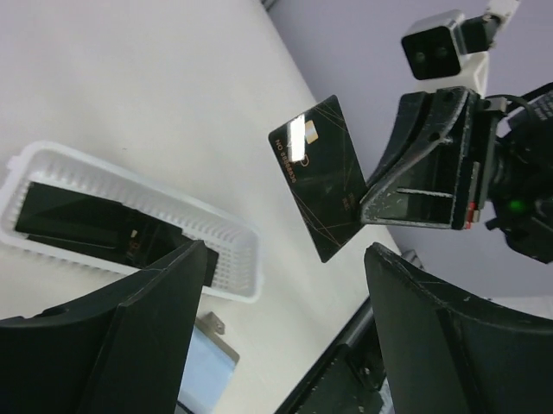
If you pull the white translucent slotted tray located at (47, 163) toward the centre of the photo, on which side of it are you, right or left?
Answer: right
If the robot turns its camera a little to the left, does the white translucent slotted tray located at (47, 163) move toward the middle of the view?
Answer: yes
